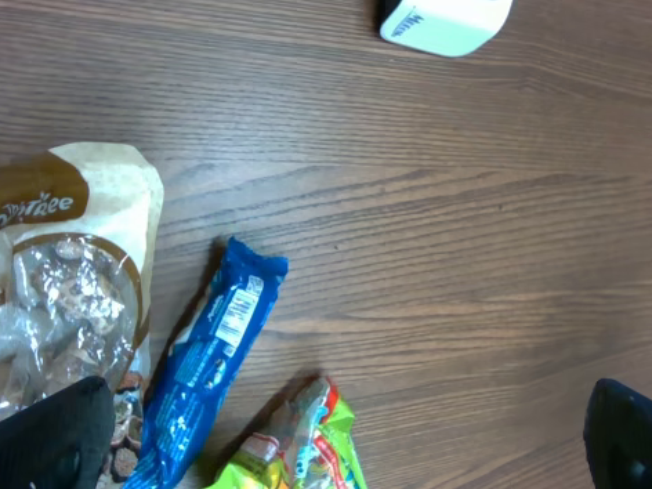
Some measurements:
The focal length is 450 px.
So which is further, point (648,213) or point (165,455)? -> Point (648,213)
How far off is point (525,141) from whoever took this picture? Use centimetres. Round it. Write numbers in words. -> Forty-three centimetres
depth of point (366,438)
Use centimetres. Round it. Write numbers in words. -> Thirty-eight centimetres
